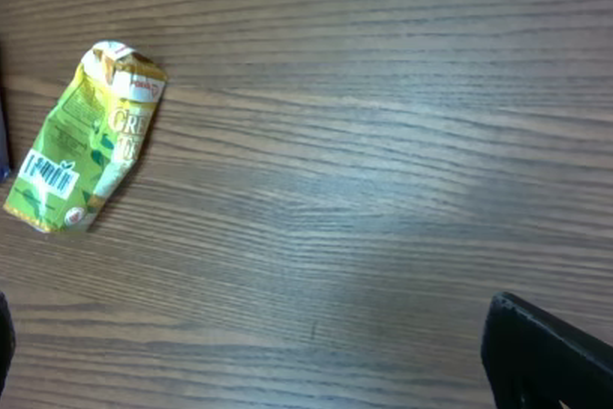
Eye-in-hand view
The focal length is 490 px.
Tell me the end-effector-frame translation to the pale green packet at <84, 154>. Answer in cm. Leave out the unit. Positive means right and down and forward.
(-11.0, 7.6, 22.4)
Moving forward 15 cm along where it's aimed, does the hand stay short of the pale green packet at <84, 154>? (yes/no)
Yes
